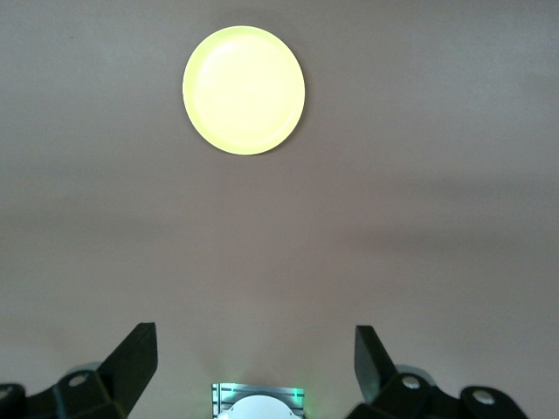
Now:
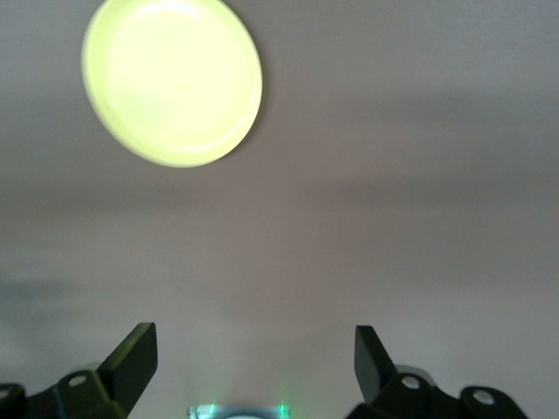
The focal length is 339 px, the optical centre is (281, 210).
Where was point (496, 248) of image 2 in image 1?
[483, 243]
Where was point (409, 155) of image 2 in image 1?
[411, 160]
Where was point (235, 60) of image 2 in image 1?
[287, 82]
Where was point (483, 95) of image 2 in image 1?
[466, 117]
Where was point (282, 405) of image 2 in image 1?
[296, 389]
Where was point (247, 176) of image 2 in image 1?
[286, 169]
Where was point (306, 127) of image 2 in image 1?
[334, 134]
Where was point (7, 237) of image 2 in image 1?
[92, 209]
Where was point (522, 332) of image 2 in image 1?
[511, 326]
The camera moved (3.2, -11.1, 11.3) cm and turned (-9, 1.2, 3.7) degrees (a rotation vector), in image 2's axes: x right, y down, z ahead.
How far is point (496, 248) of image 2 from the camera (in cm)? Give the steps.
Same point in image 1: (483, 243)
Lens distortion: small
Without the rotation = (483, 243) rotated by (9, -1.2, -3.7) degrees = (473, 177)
Parallax in y = 177 − 248 = -71 px
Pixels from centre = 177 − 210 = -33 px
Depth = (focal length × move down − pixels from centre × move ahead) ÷ parallax = (339 × (-11.1) − (-33) × 11.3) ÷ (-71) = (-3762.9 − (-372.9)) ÷ (-71) = -3390 ÷ (-71) = 47.7 cm
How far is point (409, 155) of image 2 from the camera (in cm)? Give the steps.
Same point in image 1: (411, 160)
Lens distortion: small
Without the rotation = (411, 160) rotated by (9, -1.2, -3.7) degrees = (402, 96)
Parallax in y = 96 − 155 = -59 px
Pixels from centre = 96 − 210 = -114 px
Depth = (focal length × move down − pixels from centre × move ahead) ÷ parallax = (339 × (-11.1) − (-114) × 11.3) ÷ (-59) = (-3762.9 − (-1288.2)) ÷ (-59) = -2474.7 ÷ (-59) = 41.9 cm
